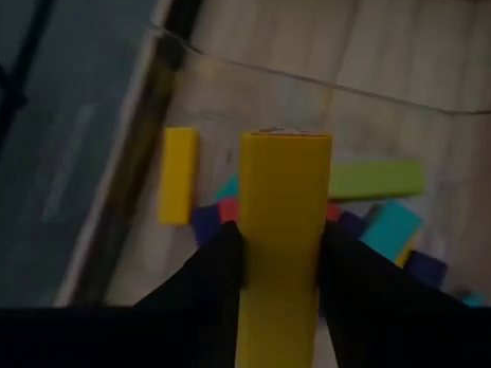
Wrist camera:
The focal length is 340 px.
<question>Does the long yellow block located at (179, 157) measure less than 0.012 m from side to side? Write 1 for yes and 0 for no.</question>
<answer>0</answer>
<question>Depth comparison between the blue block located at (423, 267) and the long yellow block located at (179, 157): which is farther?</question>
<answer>The long yellow block is the farther one.</answer>
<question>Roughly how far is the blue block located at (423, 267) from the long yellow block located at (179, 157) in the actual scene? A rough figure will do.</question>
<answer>Best guess: 19 cm.</answer>
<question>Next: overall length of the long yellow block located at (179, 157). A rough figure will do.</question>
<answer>I'd guess 7 cm.</answer>
